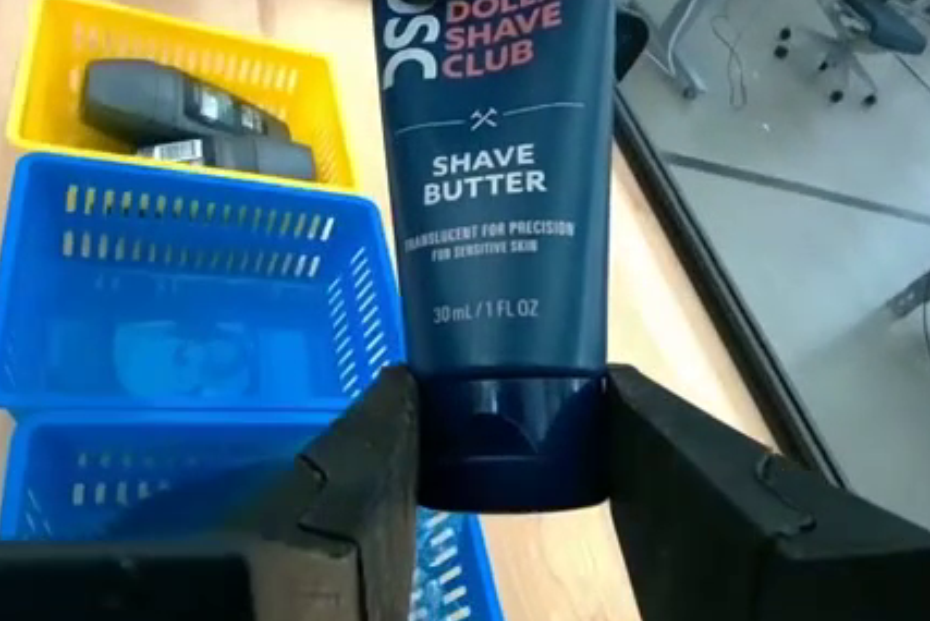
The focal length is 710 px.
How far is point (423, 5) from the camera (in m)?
0.117
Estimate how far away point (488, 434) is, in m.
0.094
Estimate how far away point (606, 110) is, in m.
0.106
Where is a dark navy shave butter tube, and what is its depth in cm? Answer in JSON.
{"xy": [499, 51], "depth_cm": 10.9}
